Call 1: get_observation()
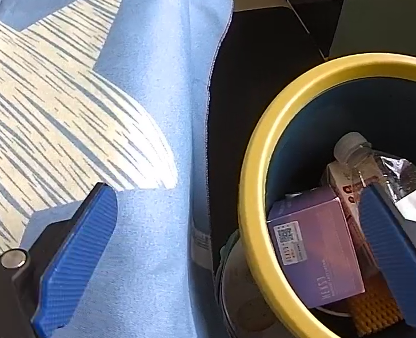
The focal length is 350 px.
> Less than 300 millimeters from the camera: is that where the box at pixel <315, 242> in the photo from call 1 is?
Yes
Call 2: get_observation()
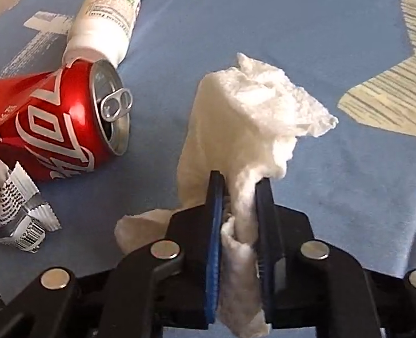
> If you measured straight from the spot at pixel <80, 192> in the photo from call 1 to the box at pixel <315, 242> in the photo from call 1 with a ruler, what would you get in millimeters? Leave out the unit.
160
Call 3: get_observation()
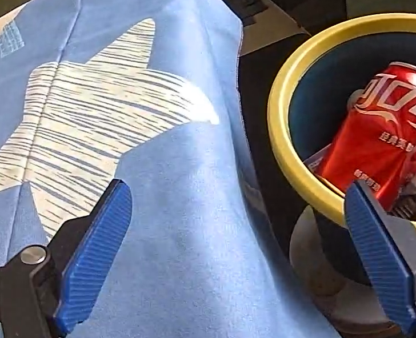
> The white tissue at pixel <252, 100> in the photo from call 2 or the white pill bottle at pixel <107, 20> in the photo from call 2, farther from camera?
white pill bottle
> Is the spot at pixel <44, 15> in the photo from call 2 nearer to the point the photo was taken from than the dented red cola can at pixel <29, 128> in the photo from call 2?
No
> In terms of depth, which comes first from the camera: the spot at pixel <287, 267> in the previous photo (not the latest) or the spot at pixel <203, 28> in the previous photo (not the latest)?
spot at pixel <287, 267> in the previous photo (not the latest)
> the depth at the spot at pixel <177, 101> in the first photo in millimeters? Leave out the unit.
192
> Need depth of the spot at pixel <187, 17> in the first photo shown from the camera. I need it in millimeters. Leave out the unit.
244
